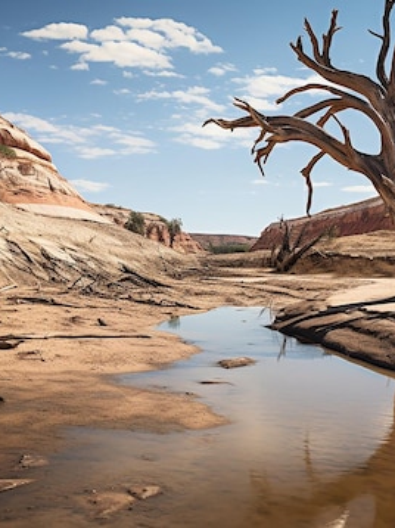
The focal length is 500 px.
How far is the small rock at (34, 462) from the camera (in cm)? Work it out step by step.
Opposite edges: (18, 461), (48, 461)
True span ≈ 13.8 cm
Apparent span = 48 - 18 = 30 px
Distance = focal length × true span / apparent span = 500 × 13.8 / 30 = 230.0 cm
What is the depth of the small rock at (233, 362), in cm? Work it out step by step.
Opposite edges: (216, 364), (255, 360)
True span ≈ 39.6 cm
Apparent span = √((255 - 216)² + (364 - 360)²) = 39 px
Distance = focal length × true span / apparent span = 500 × 39.6 / 39 = 507.7 cm
